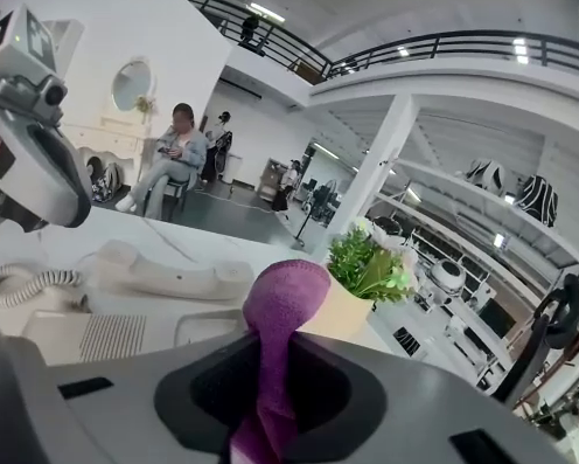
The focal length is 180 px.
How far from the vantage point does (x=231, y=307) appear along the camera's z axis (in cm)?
22.1

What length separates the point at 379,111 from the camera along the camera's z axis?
2297mm

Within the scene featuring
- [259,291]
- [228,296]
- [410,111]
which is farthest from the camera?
[410,111]

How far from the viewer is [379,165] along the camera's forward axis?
172.6cm

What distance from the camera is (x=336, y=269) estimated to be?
28.5cm

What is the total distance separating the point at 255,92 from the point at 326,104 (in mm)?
1786

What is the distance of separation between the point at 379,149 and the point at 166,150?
2.194m

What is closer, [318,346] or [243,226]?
[318,346]

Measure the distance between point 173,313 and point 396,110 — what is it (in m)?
2.447

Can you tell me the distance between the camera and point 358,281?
0.841 ft

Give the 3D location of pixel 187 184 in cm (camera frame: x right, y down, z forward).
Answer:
(-108.4, -52.8, 169.0)

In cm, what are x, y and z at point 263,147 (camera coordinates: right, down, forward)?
(-66.1, -219.4, 433.7)

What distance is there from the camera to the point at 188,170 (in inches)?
63.27

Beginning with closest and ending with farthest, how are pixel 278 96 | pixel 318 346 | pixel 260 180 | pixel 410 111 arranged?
pixel 318 346
pixel 410 111
pixel 278 96
pixel 260 180

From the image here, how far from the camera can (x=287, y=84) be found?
10.060 feet

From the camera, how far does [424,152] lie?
272.4 cm

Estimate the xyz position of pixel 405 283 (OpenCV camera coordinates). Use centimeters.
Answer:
(15.0, 6.3, 19.9)

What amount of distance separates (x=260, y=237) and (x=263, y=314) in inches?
101.77

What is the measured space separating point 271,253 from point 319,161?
4845mm

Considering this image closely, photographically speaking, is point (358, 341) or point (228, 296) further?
point (358, 341)

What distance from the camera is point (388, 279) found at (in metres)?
0.211

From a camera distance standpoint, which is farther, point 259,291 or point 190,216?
point 190,216

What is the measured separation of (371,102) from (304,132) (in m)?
2.586
